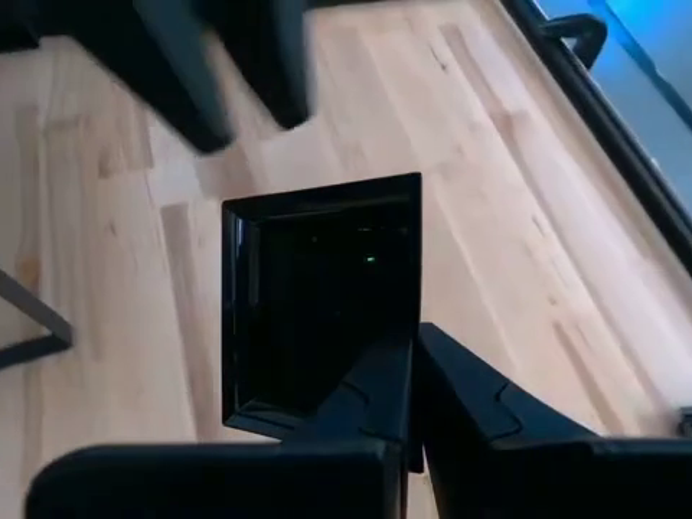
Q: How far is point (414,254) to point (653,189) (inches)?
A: Roughly 15.7 in in a straight line.
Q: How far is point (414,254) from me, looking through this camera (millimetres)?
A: I'd say 109 mm.
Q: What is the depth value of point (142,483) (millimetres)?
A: 36 mm, roughly.
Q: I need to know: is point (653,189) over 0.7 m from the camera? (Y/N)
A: N.
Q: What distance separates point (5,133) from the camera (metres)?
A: It's 0.407 m away.
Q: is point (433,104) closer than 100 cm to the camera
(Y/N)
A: Y.
